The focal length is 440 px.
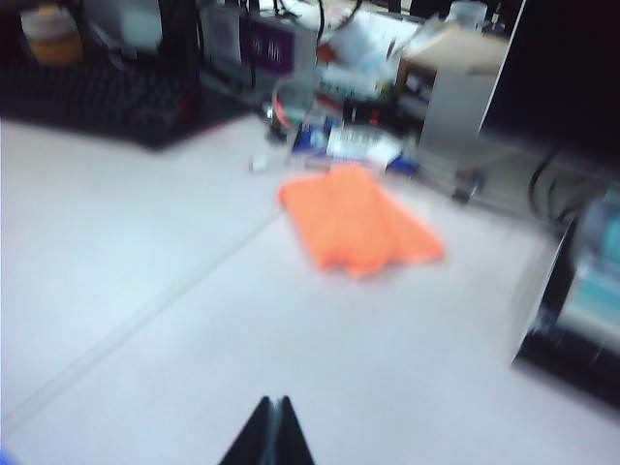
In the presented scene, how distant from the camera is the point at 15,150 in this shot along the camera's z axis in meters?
0.653

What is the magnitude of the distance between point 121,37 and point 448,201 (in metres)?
0.736

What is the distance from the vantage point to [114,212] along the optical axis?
1.853 feet

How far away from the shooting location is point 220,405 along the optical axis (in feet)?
1.252

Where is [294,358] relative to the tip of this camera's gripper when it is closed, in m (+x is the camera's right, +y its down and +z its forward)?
(-0.012, 0.085, 0.326)

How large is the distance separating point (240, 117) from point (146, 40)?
0.286m

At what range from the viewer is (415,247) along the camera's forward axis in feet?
1.770

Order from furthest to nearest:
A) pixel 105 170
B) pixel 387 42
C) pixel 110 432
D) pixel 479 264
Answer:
pixel 387 42, pixel 105 170, pixel 479 264, pixel 110 432

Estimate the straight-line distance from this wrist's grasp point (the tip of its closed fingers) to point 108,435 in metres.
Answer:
0.329

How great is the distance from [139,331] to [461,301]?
0.341 meters

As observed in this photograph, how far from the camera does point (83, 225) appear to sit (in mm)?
543

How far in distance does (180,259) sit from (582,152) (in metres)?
0.422

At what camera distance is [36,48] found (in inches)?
30.24

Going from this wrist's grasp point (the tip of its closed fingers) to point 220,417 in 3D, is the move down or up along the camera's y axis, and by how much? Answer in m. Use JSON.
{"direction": "down", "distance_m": 0.120}

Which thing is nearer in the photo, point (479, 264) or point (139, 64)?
point (479, 264)

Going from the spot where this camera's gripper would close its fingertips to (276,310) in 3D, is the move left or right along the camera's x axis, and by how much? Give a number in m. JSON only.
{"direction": "left", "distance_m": 0.032}

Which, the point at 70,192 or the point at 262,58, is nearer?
the point at 70,192

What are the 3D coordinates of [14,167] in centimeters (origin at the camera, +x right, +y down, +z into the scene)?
(-42.4, -9.0, 62.2)

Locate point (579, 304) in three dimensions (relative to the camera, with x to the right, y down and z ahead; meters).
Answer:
(0.242, 0.068, 0.406)

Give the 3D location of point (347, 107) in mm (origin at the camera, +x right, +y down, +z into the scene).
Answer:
(52, -205, 728)

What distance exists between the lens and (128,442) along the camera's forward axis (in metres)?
0.352

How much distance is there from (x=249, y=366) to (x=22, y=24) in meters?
0.730

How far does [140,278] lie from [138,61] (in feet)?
1.759

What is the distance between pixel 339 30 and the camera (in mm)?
764

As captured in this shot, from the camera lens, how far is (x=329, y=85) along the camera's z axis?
0.748 meters

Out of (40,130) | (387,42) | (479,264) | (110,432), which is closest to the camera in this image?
(110,432)

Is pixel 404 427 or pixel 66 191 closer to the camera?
pixel 404 427
